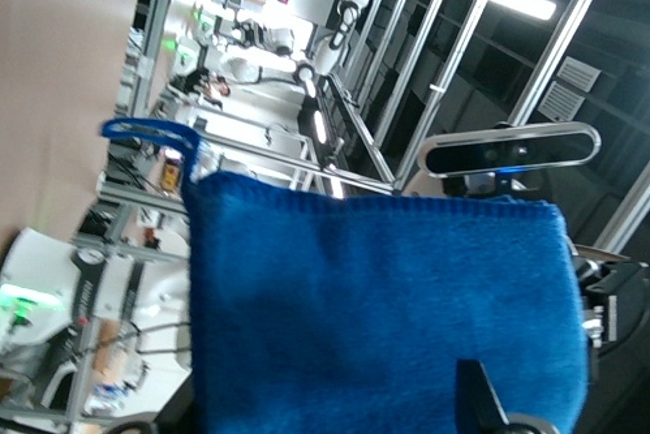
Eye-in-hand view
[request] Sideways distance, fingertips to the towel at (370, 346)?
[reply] Something like 0.010 m to the right.
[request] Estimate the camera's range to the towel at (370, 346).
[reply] 0.148 m or so.
